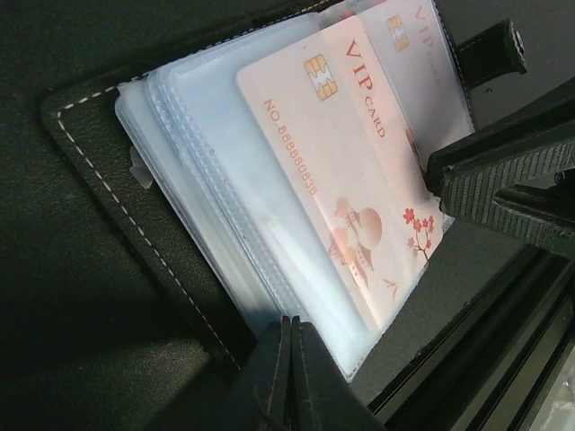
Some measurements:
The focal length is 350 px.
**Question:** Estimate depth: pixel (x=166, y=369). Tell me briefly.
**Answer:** Pixel (x=166, y=369) has a depth from the camera of 8.5 centimeters.

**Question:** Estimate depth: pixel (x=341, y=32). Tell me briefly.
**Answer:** Pixel (x=341, y=32) has a depth from the camera of 10.7 centimeters.

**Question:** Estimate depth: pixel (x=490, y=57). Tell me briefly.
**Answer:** Pixel (x=490, y=57) has a depth from the camera of 13.7 centimeters.

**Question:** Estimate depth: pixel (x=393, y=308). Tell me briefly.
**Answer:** Pixel (x=393, y=308) has a depth from the camera of 11.6 centimeters.

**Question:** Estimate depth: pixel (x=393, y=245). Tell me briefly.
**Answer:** Pixel (x=393, y=245) has a depth from the camera of 11.8 centimeters.

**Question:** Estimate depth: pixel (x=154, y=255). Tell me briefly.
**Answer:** Pixel (x=154, y=255) has a depth from the camera of 8.3 centimeters.

